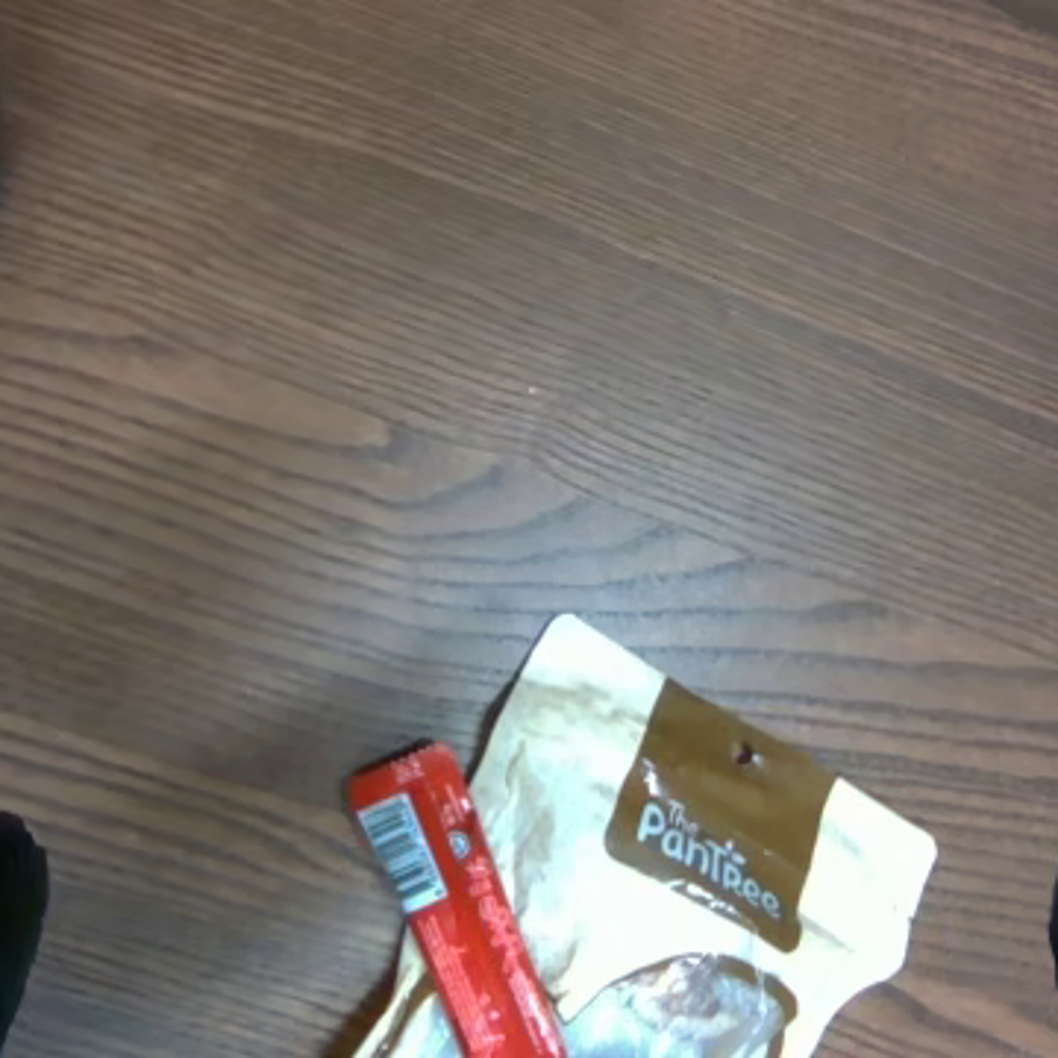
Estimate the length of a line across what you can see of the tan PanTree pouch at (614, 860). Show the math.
Physical size ≈ 14.0 cm
Endpoints: (475, 777), (846, 998)
Size in the image = √((846 - 475)² + (998 - 777)²) = 432 px
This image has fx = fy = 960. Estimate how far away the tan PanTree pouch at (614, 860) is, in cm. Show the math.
Distance = focal length · physical size / size in the image = 960 · 14.0 / 432 = 31.1 cm
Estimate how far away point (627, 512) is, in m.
0.328
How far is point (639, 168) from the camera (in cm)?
34.7
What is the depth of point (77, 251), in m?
0.301
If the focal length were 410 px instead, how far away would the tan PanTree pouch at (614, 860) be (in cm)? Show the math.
Distance = focal length · physical size / size in the image = 410 · 14.0 / 432 = 13.3 cm
